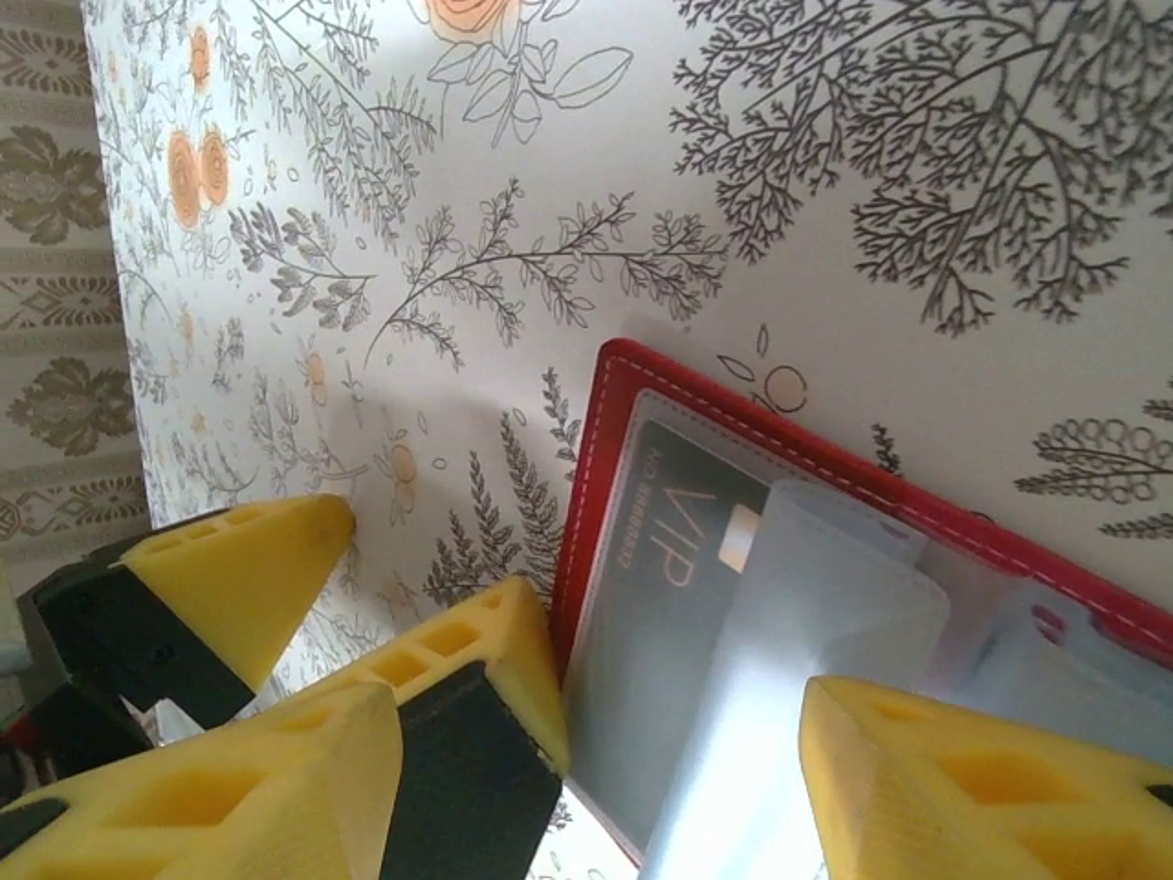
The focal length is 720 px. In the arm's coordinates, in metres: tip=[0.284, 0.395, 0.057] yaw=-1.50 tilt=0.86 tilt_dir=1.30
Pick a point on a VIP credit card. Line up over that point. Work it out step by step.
VIP credit card: at (682, 523)
Spot straight below the gripper: (755, 631)
Gap right in the image ≈ -0.017 m
Gap up in the image ≈ 0.013 m
Image right, in the arm's axes = (cos(yaw), sin(yaw)) = (cos(-1.50), sin(-1.50)) = (0.071, -0.997)
Image up, in the arm's axes = (-sin(yaw), cos(yaw)) = (0.997, 0.071)
Move = gap right × image right + gap up × image up = -0.017 × (0.071, -0.997) + 0.013 × (0.997, 0.071) = (0.012, 0.018) m
Target = tip + move = (0.284, 0.395) + (0.012, 0.018) = (0.296, 0.413) m
Length of the move = √(0.012² + 0.018²) = 0.022 m
Lined up before moving (within 0.02 m)? 0.022 ≥ 0.02, so no
